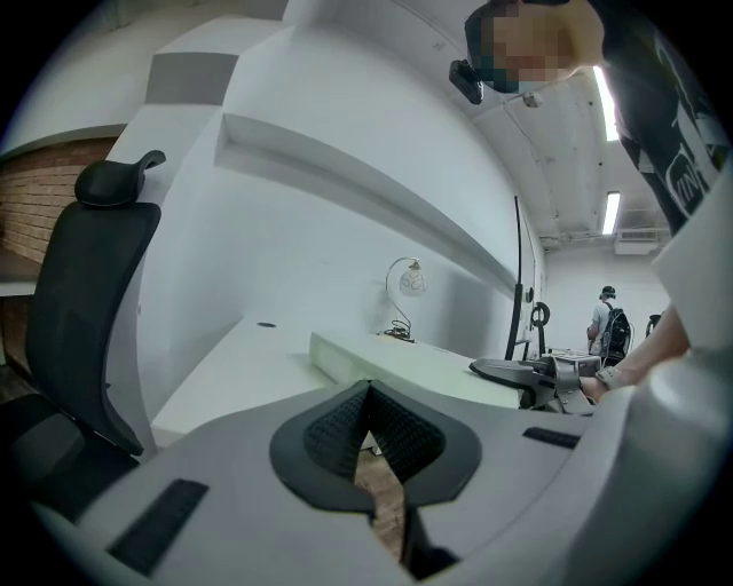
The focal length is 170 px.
How far does point x=308, y=357 lie from the point of view of this shot?
381 mm

How far does point x=430, y=246 lie from the point of view of this shot?
1098 mm

How far does point x=504, y=310 lie from the point of view of this shot?
1866 mm

How far does point x=504, y=224 lie from the point of view of this shot?
1554 mm

How far does point x=403, y=203 lie from the point of view of this shot?
913 mm

How far does point x=498, y=237 lie from the point of view of this shot?
1427 mm

What is the distance between the camera and point x=462, y=155?
1152 mm

Between point x=462, y=155 and point x=430, y=246, how far is it?
971 mm

